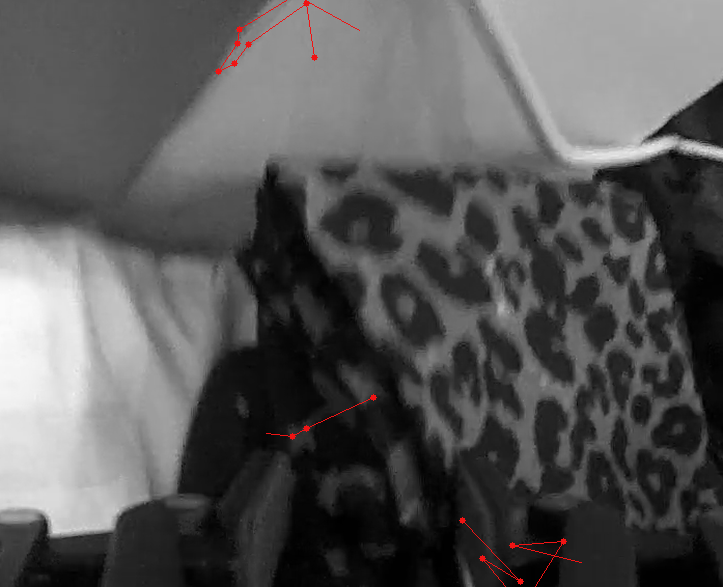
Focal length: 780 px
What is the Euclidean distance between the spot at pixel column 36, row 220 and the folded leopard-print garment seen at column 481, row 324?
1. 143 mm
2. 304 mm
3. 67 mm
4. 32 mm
1. 143 mm
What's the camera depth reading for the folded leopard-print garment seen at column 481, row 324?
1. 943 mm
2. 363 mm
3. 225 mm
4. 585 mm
3. 225 mm
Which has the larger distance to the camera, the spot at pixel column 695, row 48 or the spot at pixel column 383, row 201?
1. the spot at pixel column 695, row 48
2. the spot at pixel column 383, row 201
1. the spot at pixel column 695, row 48
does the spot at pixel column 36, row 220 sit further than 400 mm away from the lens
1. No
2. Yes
1. No
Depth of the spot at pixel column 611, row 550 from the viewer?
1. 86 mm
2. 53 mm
1. 86 mm
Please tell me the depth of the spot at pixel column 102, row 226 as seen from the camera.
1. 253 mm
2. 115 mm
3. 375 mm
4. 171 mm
1. 253 mm
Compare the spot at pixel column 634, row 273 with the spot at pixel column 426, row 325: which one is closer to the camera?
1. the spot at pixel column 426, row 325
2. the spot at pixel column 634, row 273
1. the spot at pixel column 426, row 325
